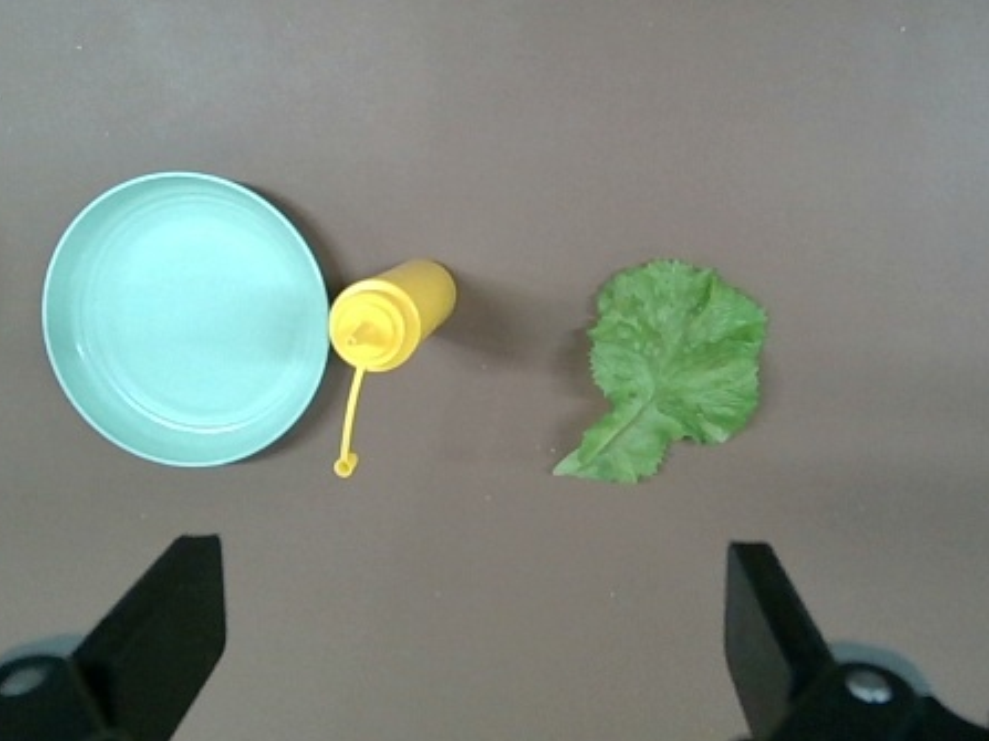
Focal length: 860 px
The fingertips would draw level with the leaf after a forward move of 0.39 meters.
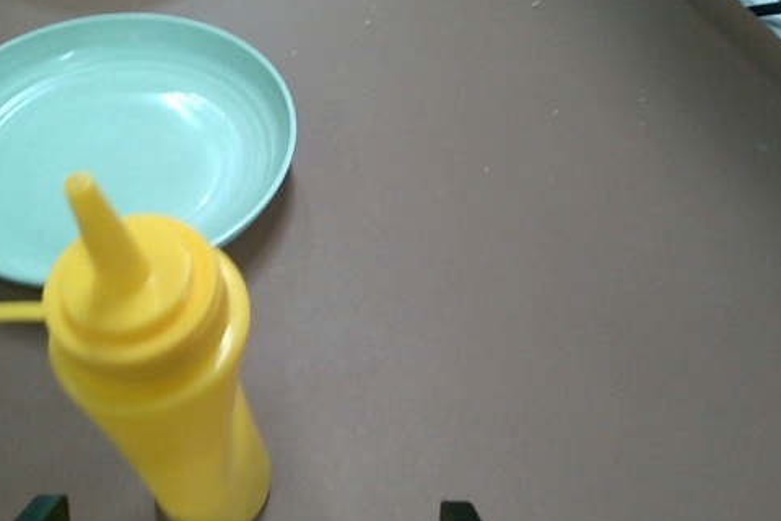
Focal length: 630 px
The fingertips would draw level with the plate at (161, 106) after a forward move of 0.22 meters.
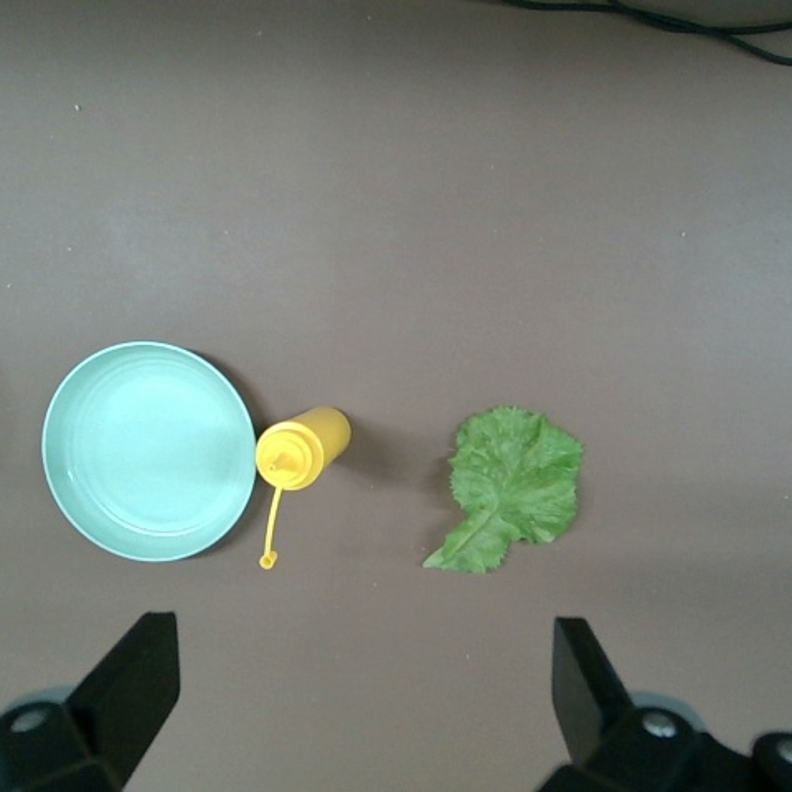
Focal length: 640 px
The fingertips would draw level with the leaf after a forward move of 0.39 meters.
